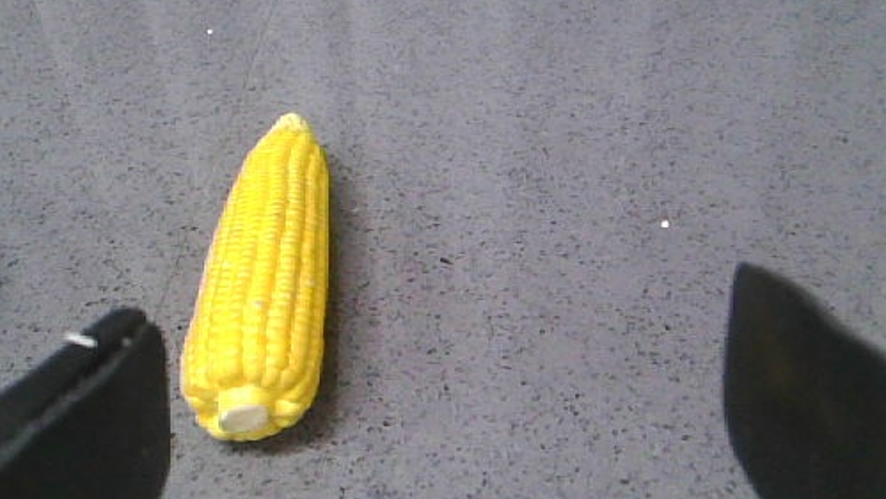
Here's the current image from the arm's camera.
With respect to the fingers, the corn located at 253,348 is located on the left.
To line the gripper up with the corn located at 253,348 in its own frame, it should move 66 millimeters to the left and 105 millimeters down.
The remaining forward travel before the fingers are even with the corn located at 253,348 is 154 millimeters.
